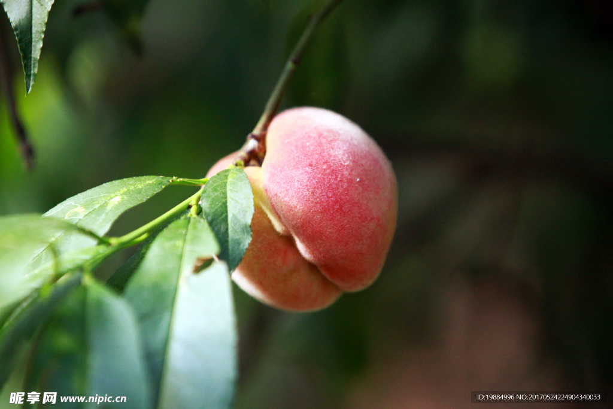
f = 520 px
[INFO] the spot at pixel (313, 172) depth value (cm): 16
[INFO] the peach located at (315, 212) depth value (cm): 16
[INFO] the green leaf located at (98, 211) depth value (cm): 14
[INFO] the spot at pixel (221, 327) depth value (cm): 11
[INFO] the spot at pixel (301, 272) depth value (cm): 18
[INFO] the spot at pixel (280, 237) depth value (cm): 18
